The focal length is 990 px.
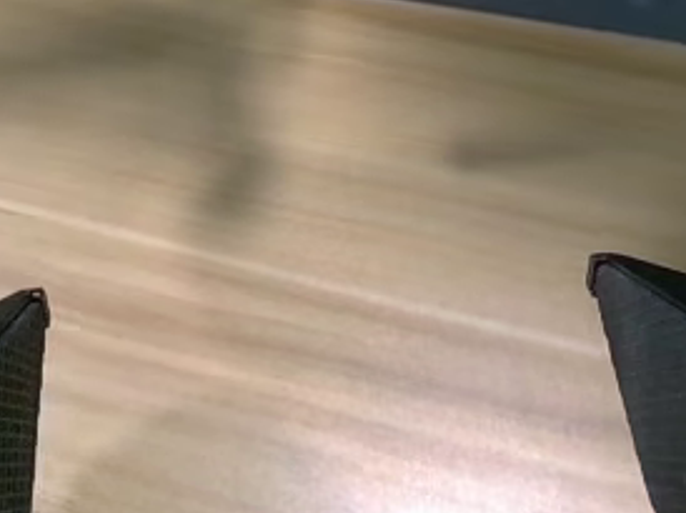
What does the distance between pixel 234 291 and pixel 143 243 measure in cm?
2.8

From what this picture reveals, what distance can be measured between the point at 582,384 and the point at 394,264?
1.99 inches

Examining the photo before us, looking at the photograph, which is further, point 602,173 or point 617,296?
point 602,173

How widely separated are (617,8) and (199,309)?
0.131 metres

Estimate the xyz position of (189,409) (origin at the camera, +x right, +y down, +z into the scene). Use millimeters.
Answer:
(-35, 34, 221)

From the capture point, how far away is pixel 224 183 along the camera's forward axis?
0.252m

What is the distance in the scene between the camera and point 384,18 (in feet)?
0.907

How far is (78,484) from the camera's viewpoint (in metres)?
0.215

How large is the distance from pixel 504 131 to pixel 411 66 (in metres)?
0.033

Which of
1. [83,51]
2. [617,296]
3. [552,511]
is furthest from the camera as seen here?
[83,51]

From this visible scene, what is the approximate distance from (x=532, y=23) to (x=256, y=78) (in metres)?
0.076

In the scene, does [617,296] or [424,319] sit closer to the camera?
[617,296]

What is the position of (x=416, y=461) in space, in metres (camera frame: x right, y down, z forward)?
(0.015, 0.043, 0.211)

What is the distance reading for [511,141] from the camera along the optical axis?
9.89 inches

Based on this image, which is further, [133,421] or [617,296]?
[133,421]

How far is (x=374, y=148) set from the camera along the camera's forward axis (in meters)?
0.254

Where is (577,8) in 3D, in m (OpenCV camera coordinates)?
(0.061, -0.065, 0.262)

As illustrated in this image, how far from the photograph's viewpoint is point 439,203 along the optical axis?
24.3 centimetres

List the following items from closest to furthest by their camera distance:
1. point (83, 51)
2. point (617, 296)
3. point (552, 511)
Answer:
point (617, 296) < point (552, 511) < point (83, 51)

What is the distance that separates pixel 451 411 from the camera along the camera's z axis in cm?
21.6

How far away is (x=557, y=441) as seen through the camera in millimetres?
210

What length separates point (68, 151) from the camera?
263 millimetres

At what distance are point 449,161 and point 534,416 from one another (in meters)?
0.069
